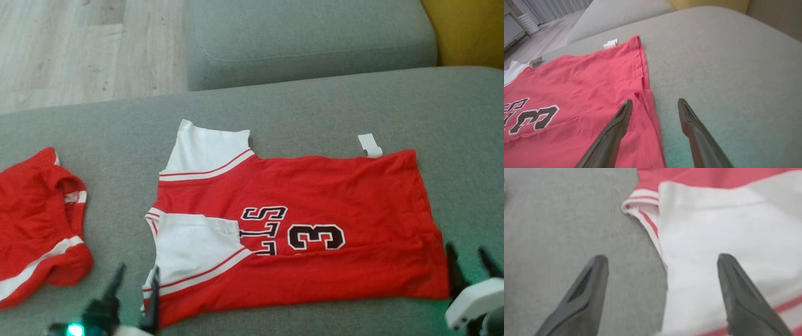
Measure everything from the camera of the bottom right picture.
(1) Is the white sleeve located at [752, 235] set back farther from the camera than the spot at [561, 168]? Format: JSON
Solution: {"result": false}
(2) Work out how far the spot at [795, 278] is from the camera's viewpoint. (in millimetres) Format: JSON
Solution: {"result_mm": 134}
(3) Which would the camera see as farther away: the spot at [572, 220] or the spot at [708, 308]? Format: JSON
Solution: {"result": "spot at [572, 220]"}
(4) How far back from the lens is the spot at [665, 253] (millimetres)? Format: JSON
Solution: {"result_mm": 164}
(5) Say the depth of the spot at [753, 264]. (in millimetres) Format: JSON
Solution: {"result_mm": 145}
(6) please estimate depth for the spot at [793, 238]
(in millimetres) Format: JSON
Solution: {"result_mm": 156}
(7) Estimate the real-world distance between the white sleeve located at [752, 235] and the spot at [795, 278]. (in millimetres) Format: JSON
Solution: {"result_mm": 38}
